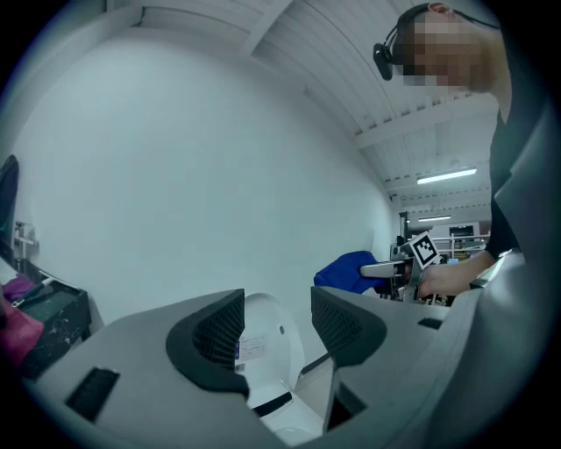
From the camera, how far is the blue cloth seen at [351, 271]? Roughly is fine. 278 millimetres.
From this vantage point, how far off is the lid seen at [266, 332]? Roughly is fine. 436 millimetres.
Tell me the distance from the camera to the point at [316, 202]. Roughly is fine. 855 millimetres.
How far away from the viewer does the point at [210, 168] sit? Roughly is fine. 507 millimetres.
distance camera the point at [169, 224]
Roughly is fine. 407 millimetres.
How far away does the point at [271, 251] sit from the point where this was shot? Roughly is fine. 619 millimetres.
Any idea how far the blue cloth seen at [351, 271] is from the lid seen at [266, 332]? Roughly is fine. 423 millimetres.
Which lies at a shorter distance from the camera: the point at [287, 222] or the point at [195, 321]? The point at [195, 321].
